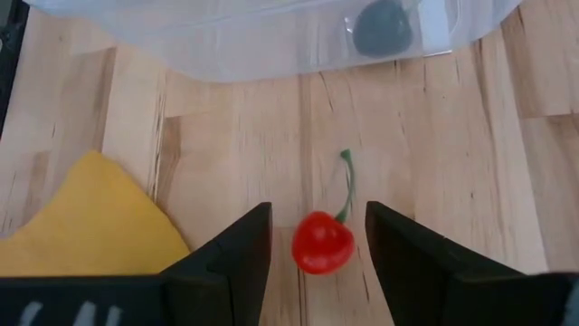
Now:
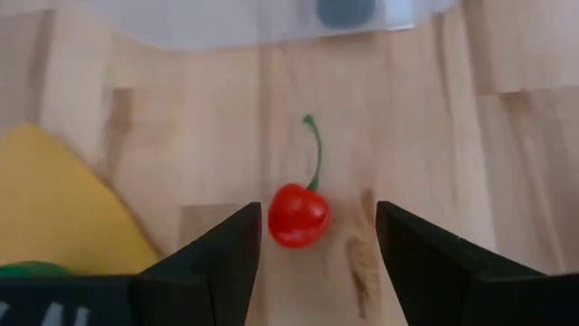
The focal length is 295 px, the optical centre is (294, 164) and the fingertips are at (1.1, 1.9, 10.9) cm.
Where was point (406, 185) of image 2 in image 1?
[447, 210]
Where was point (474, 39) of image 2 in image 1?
[516, 61]
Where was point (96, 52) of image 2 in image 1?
[151, 85]
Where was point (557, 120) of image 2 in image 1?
out of view
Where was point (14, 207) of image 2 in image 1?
[80, 226]
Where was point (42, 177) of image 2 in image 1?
[104, 200]
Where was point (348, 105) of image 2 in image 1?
[387, 132]
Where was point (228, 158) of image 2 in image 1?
[270, 183]
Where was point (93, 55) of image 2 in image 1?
[148, 88]
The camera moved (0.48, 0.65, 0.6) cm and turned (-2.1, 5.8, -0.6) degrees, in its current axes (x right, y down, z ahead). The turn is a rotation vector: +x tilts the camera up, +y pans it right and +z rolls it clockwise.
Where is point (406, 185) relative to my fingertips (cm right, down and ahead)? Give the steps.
In image 1: (447, 210)
Lens distortion: small
Corrected for the turn = (447, 210) rotated by (2.1, -5.8, 0.6) degrees = (410, 199)
Shift in y = 199 - 185 = 14 px
Pixels from centre = 199 - 164 = 35 px
Depth = (focal length * move down - pixels from centre * move ahead) / shift = (295 * 0.65 - 35 * 0.6) / 14 = (191.75 - 21) / 14 = 170.75 / 14 = 12.2 cm
Right of the camera = (x - centre x) * depth / focal length = (406 - 294) * 12.2 / 295 = 4.6 cm
Down from the camera = (y - centre y) * depth / focal length = (185 - 164) * 12.2 / 295 = 0.9 cm
Offset = (right, down, depth) - fingertips = (4.6, 0.9, 12.2) - (1.1, 1.9, 10.9) = (3.5, -1.0, 1.3) cm
Is that point where the fingertips would close? no
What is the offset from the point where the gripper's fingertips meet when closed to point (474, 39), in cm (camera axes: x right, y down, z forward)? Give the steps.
In image 1: (516, 61)
Lens distortion: small
Corrected for the turn = (516, 61) rotated by (2.1, -5.8, 0.6) degrees = (476, 58)
Shift in y = 58 - 39 = 19 px
Pixels from centre = 58 - 164 = -106 px
Depth = (focal length * move down - pixels from centre * move ahead) / shift = (295 * 0.65 - (-106) * 0.6) / 19 = (191.75 - (-63.6)) / 19 = 255.35 / 19 = 13.4 cm
Right of the camera = (x - centre x) * depth / focal length = (474 - 294) * 13.4 / 295 = 8.2 cm
Down from the camera = (y - centre y) * depth / focal length = (39 - 164) * 13.4 / 295 = -5.7 cm
Offset = (right, down, depth) - fingertips = (8.2, -5.7, 13.4) - (1.1, 1.9, 10.9) = (7.1, -7.6, 2.5) cm
Is that point where the fingertips would close? no
